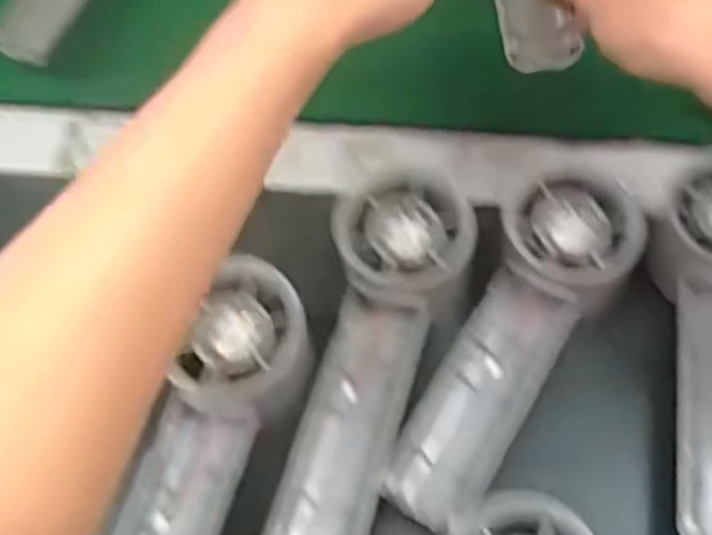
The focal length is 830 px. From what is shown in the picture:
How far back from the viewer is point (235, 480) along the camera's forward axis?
0.335 metres

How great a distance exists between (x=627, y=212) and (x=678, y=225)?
0.073ft

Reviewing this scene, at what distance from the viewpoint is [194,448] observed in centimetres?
34.4

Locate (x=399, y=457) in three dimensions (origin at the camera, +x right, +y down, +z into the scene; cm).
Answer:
(1.8, 7.3, 33.4)

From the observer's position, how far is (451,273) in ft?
1.149

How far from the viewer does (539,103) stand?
429mm

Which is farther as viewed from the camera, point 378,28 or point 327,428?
point 327,428

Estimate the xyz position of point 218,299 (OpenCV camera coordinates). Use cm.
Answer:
(-5.5, 1.2, 34.8)

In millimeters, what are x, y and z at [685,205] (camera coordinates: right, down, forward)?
(144, -27, 350)

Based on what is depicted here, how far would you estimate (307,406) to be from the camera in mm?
345

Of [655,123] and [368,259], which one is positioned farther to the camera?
[655,123]

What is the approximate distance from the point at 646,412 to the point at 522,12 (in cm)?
18.7

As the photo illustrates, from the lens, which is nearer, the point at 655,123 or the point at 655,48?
the point at 655,48

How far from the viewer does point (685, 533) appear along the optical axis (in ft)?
1.023

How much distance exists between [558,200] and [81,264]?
211mm

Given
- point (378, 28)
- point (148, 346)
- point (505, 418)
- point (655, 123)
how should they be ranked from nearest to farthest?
point (148, 346) → point (378, 28) → point (505, 418) → point (655, 123)

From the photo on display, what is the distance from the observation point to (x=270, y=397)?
1.120 ft

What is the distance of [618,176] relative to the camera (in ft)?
1.141

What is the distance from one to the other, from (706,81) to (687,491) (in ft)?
0.509

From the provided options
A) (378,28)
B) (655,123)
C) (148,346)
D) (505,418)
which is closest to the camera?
(148,346)

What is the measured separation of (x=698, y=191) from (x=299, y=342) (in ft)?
0.599

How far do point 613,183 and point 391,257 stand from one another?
0.100 meters

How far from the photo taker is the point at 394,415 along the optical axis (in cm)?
34.0
